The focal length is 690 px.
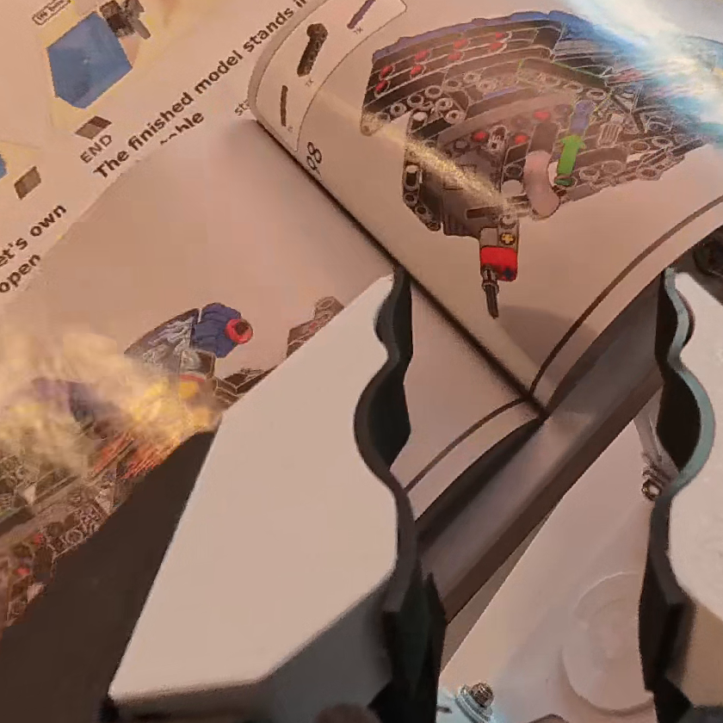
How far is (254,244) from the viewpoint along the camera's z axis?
0.187 metres

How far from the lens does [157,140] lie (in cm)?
23.1

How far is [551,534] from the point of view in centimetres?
36.6

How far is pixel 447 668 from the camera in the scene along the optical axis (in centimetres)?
36.1

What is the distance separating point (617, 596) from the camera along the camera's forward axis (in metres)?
0.308

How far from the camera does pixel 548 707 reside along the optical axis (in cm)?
30.3
